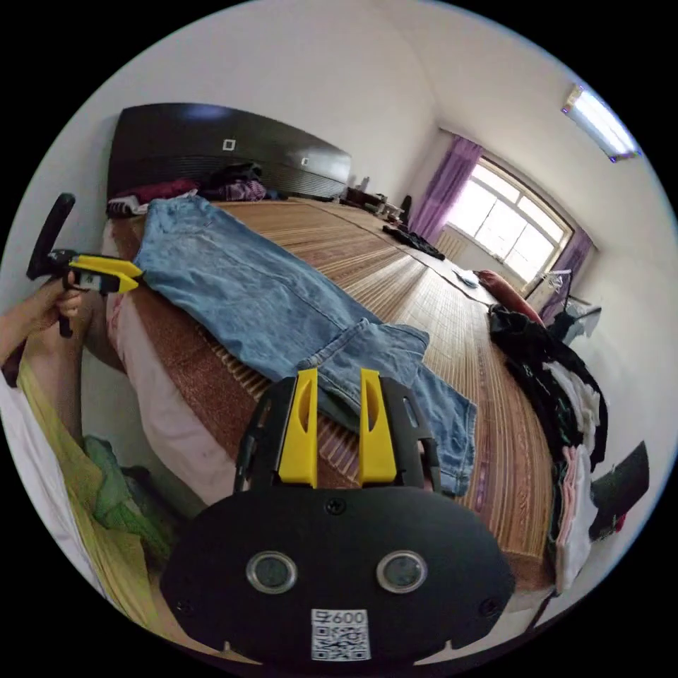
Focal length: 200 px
<question>in the picture how much farther away the surface at (367, 172) is than the surface at (285, 213)
Report lengths in centimeters. Number only.</question>
<answer>139.9</answer>
<question>Is the surface at (288, 207) located more distant from the camera compared to the surface at (188, 208)?</question>
<answer>yes</answer>
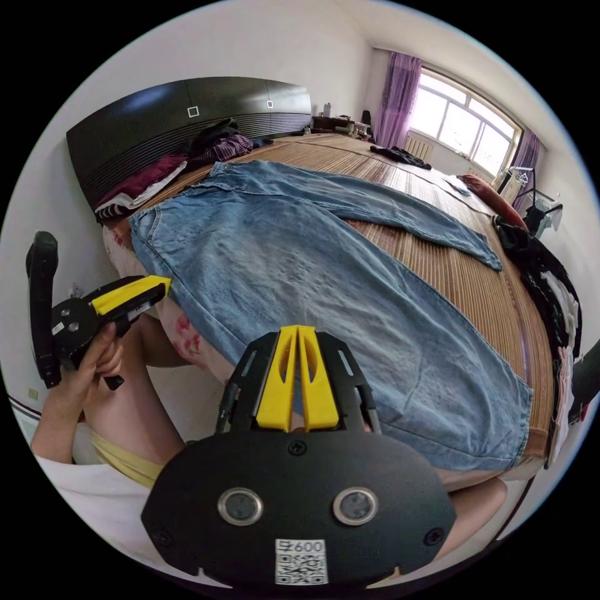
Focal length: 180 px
<question>in the picture how much farther away the surface at (356, 191) is than the surface at (382, 366)
Report lengths in centimeters. Number only.</question>
<answer>25.2</answer>
<question>Is the surface at (385, 396) located more distant from the camera compared to the surface at (283, 272)?</question>
<answer>no</answer>
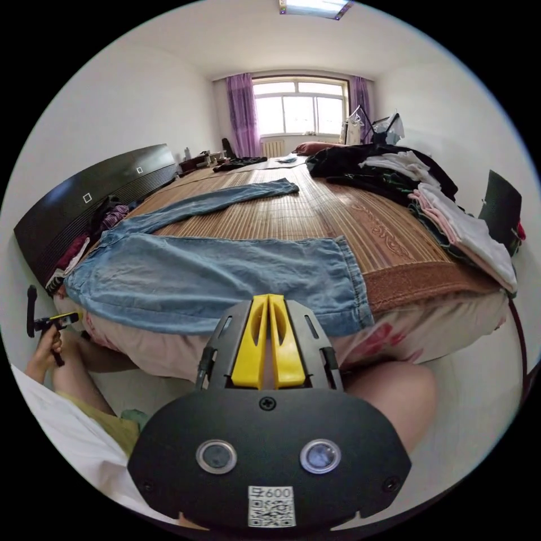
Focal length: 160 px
<question>in the picture how much farther away the surface at (190, 146) is than the surface at (142, 327)
Report lengths in centimeters. Number only.</question>
<answer>205.7</answer>
<question>Is the surface at (337, 296) located more distant from the camera compared to the surface at (283, 234)?</question>
<answer>no</answer>
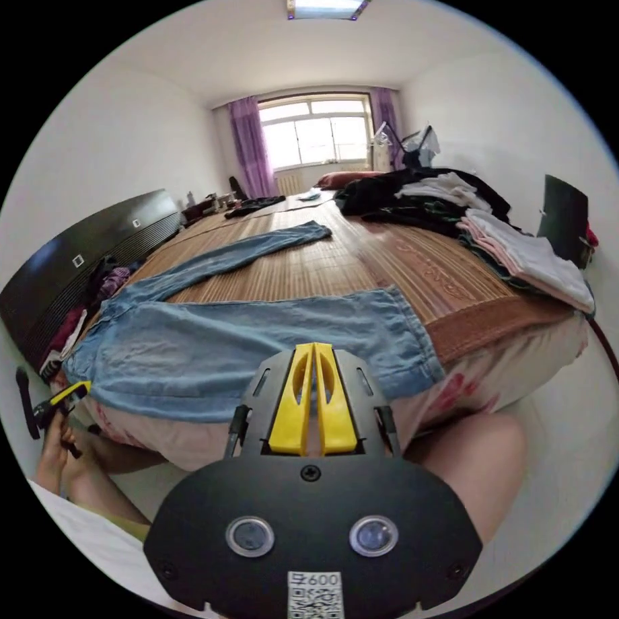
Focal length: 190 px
<question>in the picture how much farther away the surface at (258, 289) is than the surface at (208, 370)
Report lengths in centimeters. Number only.</question>
<answer>18.2</answer>
<question>Is the surface at (261, 327) located more distant from the camera compared to the surface at (206, 214)?</question>
<answer>no</answer>
